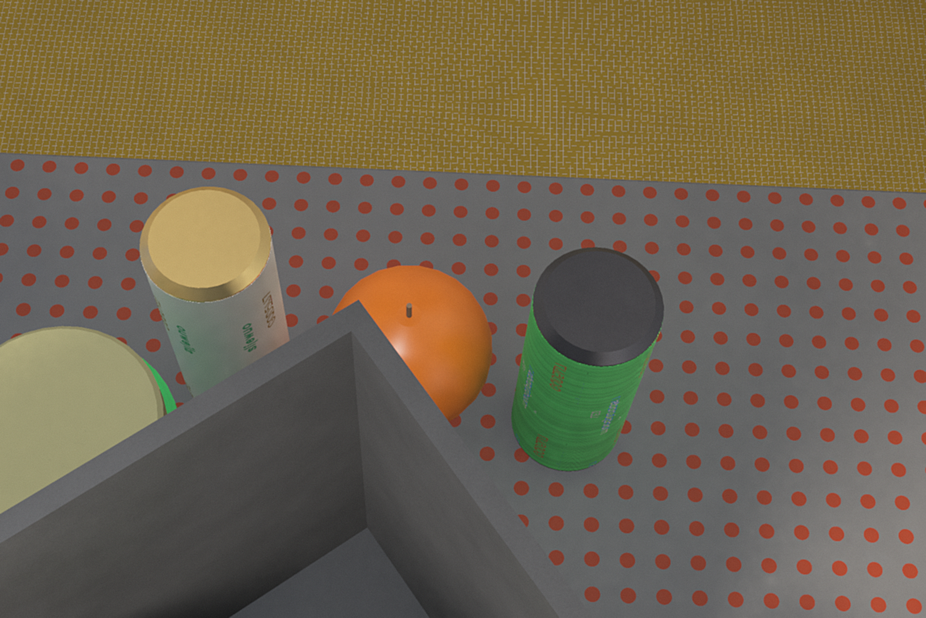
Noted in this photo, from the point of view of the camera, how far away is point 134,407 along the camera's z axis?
52.4 centimetres

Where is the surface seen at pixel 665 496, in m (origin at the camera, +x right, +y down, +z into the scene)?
(0.096, 0.089, 0.667)

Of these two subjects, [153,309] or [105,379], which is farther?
[153,309]

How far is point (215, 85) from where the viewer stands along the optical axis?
1845mm

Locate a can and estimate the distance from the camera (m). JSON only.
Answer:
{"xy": [584, 356], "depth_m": 0.552}

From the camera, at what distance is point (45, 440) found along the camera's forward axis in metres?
0.517

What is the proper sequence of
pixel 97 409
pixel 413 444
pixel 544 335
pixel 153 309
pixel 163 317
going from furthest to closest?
pixel 153 309
pixel 163 317
pixel 544 335
pixel 97 409
pixel 413 444

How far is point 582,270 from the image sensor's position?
56.6 centimetres

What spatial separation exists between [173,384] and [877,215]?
37.3 cm

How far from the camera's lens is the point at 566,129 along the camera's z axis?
1.835m

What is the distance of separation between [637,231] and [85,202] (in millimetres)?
286

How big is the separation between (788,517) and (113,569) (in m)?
0.324

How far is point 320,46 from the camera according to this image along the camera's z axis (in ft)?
6.161

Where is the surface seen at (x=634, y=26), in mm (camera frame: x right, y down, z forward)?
(234, -385, 1912)

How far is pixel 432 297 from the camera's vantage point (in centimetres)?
63.0

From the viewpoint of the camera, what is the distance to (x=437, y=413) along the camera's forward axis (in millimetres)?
445

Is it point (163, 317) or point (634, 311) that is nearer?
point (634, 311)

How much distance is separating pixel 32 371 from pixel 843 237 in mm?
418
